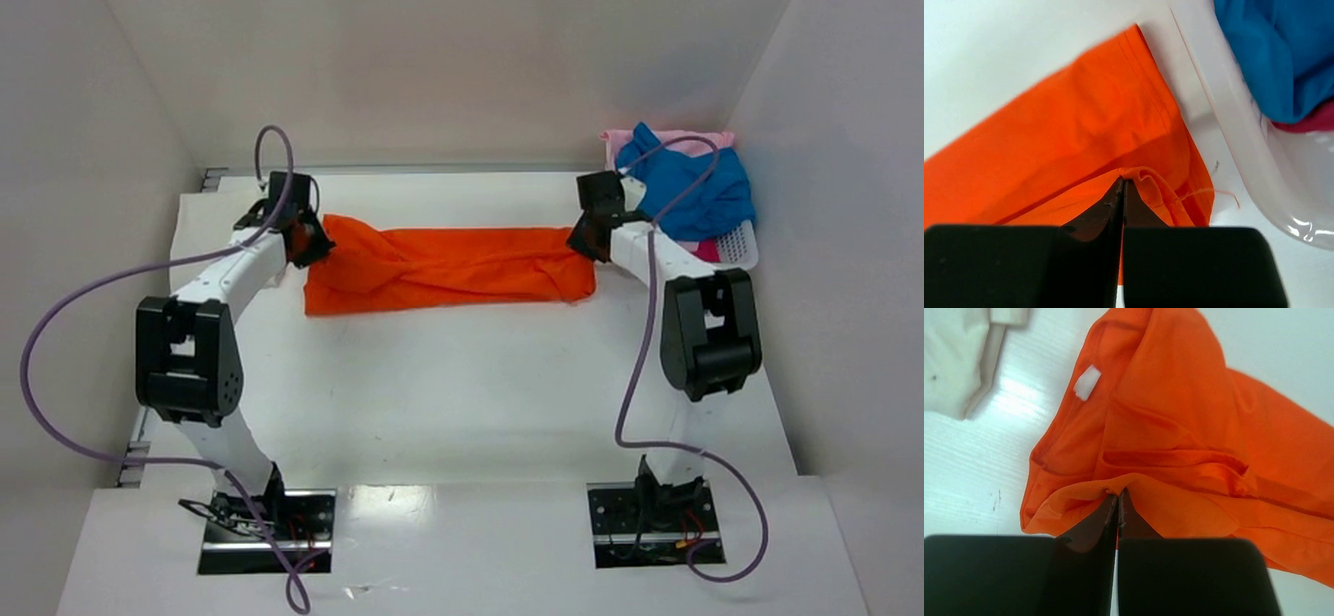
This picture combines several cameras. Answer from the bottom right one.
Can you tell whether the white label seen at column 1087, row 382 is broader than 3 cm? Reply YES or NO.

NO

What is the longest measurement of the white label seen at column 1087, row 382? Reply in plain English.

The real-world length of the white label seen at column 1087, row 382 comes to approximately 2.8 cm.

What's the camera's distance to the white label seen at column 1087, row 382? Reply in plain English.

In camera coordinates, the white label seen at column 1087, row 382 has a depth of 20.6 cm.

